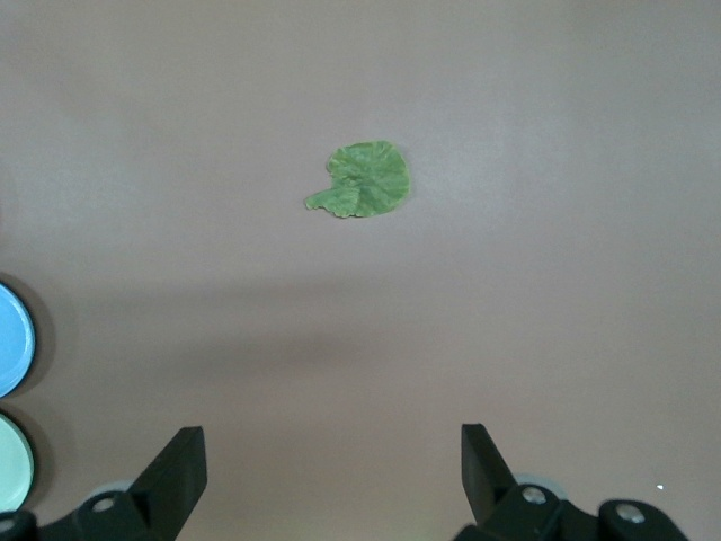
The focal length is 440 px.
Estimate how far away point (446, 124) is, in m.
0.600
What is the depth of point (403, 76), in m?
0.594
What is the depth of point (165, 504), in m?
0.119
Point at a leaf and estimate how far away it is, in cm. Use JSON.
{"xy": [368, 171], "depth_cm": 60.8}
